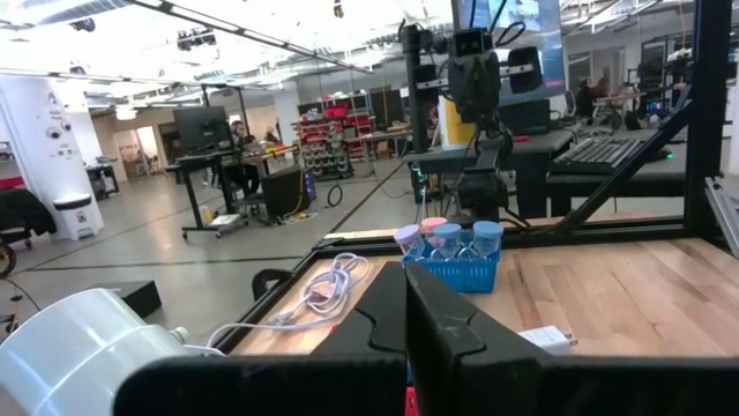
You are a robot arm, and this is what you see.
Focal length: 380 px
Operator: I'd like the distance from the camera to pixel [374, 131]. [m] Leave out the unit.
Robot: 5.42
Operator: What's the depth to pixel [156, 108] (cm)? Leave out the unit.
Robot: 530
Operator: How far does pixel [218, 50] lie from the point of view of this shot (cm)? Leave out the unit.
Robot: 509
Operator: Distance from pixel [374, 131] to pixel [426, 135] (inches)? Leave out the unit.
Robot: 169
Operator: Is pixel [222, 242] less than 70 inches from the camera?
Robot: no
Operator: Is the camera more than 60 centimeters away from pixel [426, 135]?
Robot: yes
